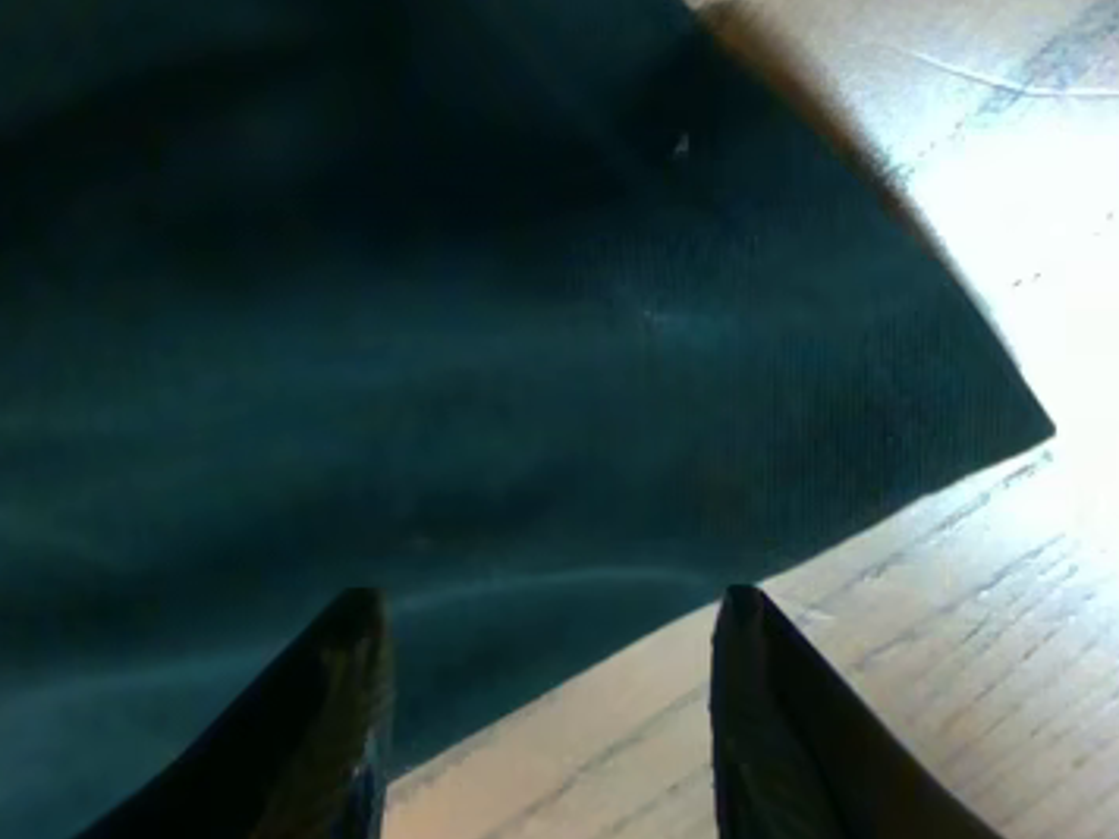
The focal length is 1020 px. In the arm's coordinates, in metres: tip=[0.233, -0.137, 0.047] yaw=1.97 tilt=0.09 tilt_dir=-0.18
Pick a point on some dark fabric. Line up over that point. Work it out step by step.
Dark fabric: at (209, 246)
Spot straight below the gripper: (575, 342)
Gap right in the image ≈ -0.050 m
Gap up in the image ≈ 0.015 m
Image right, in the arm's axes = (cos(yaw), sin(yaw)) = (cos(1.97), sin(1.97)) = (-0.389, 0.921)
Image up, in the arm's axes = (-sin(yaw), cos(yaw)) = (-0.921, -0.389)
Move = gap right × image right + gap up × image up = -0.050 × (-0.389, 0.921) + 0.015 × (-0.921, -0.389) = (0.006, -0.052) m
Target = tip + move = (0.233, -0.137) + (0.006, -0.052) = (0.239, -0.189) m
Distance to move = √(0.006² + (-0.052)²) = 0.052 m
Lined up to begin with (within 0.02 m)? 0.052 ≥ 0.02, so no
